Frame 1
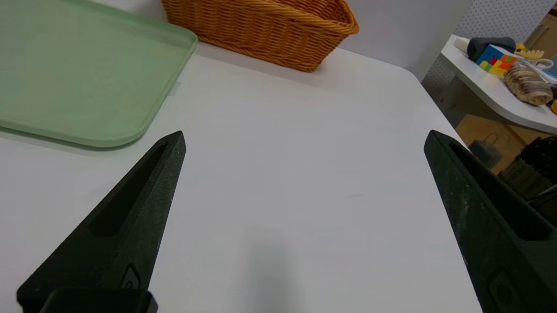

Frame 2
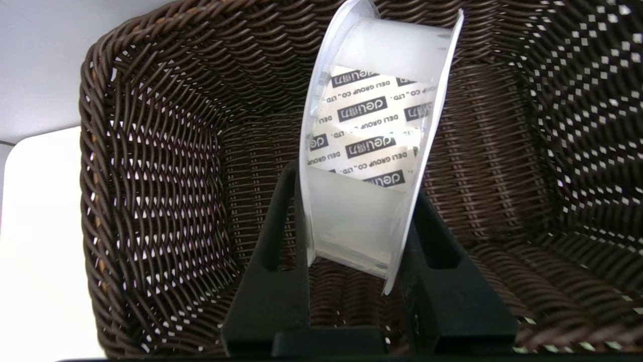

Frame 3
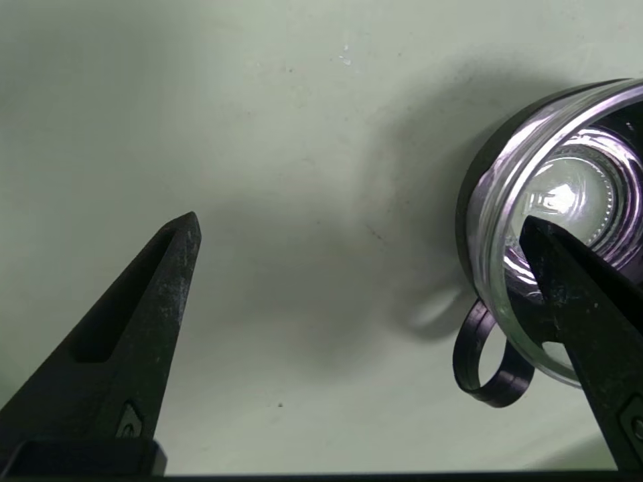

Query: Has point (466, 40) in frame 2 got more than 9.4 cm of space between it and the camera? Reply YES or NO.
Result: YES
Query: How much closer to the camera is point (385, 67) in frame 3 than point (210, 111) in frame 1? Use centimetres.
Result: 19.8
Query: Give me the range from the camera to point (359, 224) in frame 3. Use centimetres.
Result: 14.6
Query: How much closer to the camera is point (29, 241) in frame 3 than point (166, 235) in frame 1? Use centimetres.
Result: 5.4
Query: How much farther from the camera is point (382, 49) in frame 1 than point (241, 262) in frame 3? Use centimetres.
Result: 46.3
